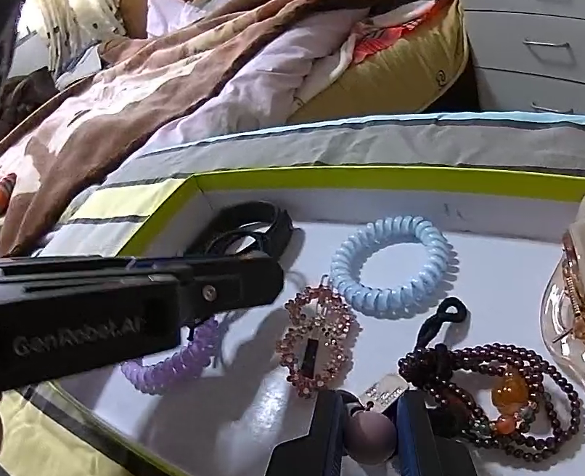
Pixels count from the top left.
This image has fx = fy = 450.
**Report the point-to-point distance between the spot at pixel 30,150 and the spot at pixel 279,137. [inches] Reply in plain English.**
About 38.2 in, straight-line.

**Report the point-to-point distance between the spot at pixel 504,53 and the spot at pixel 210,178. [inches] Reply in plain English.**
About 32.3 in, straight-line.

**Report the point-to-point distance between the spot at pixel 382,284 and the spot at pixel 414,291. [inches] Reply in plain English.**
About 0.8 in, straight-line.

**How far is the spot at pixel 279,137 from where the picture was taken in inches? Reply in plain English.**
The depth is 13.6 in.

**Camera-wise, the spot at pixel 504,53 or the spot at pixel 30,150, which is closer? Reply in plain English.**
The spot at pixel 504,53 is nearer the lens.

